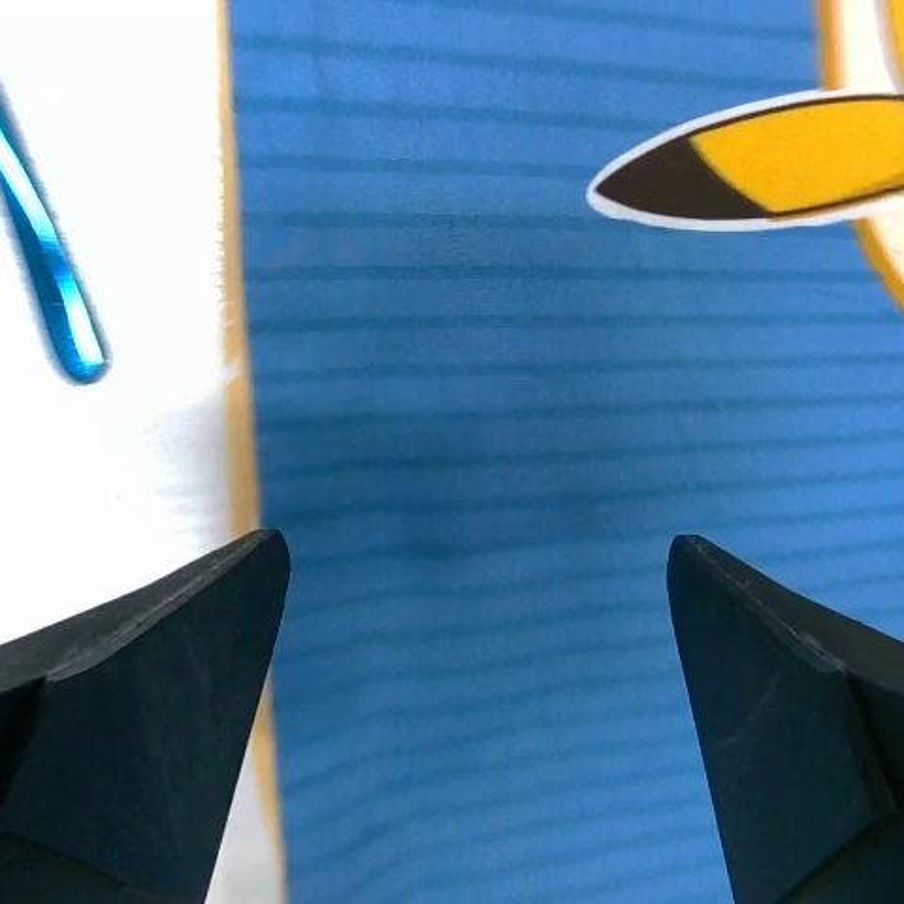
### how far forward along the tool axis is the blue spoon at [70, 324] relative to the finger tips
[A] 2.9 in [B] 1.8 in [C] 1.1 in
[B]

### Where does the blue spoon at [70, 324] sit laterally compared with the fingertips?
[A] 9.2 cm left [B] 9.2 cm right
[A]

